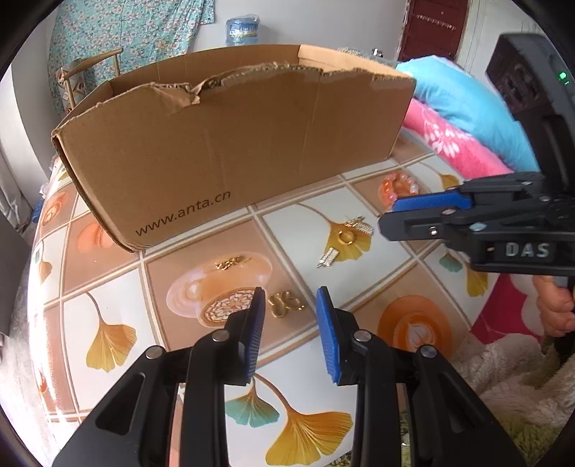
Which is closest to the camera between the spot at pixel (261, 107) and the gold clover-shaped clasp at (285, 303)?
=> The spot at pixel (261, 107), it seems.
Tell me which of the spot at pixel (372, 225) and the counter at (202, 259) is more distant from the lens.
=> That's the spot at pixel (372, 225).
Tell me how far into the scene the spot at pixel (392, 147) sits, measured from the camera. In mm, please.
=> 232 millimeters or so.
